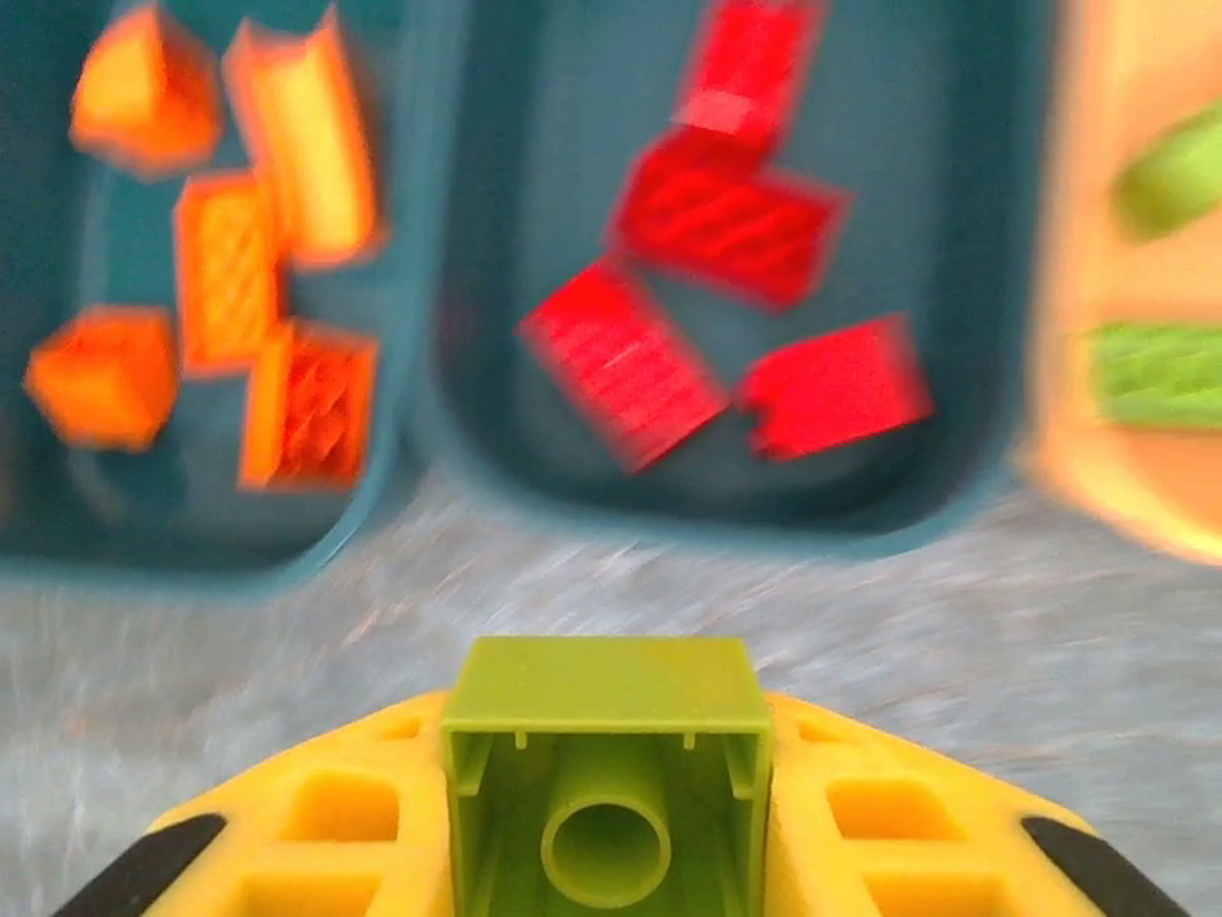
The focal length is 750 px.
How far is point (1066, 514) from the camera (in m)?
0.243
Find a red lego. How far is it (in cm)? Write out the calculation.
Position in the image: (600, 335)
Edge pixels: (561, 288), (682, 437)
Span in the image = √((682 − 561)² + (437 − 288)²) = 192 px
Physical span ≈ 6.2 cm
Distance from the camera = focal length × physical span / span in the image = 750 × 6.2 / 192 = 24.2 cm
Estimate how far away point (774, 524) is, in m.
0.240
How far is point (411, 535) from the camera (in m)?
0.265
